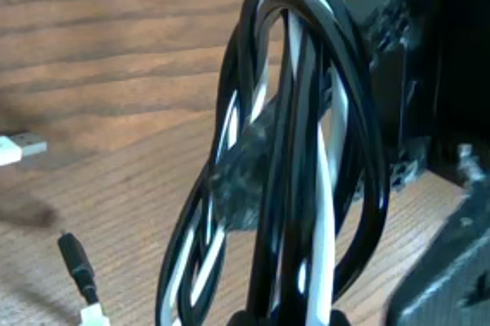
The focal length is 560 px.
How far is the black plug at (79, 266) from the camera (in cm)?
24.6
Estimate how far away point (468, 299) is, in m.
0.096
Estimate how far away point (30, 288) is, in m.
0.243
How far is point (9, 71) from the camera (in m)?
0.243
